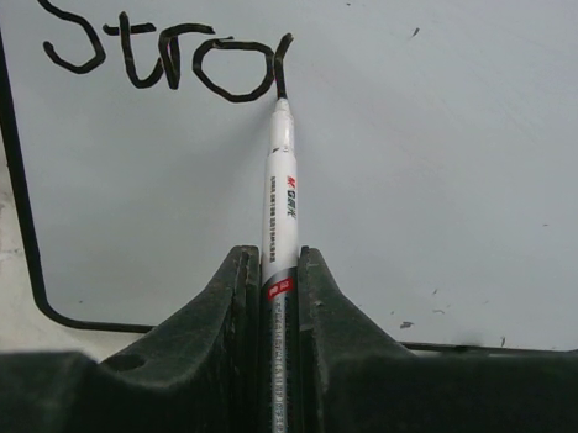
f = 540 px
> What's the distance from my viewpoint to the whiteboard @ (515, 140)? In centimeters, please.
Approximately 21.2 cm.
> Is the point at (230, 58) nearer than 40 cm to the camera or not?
Yes.
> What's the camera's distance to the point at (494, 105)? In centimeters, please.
Approximately 20.1 cm.
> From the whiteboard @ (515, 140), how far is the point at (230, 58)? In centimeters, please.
Approximately 11.7 cm.
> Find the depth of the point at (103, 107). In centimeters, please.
Approximately 19.5 cm.
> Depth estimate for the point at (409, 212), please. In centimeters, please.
Approximately 23.4 cm.
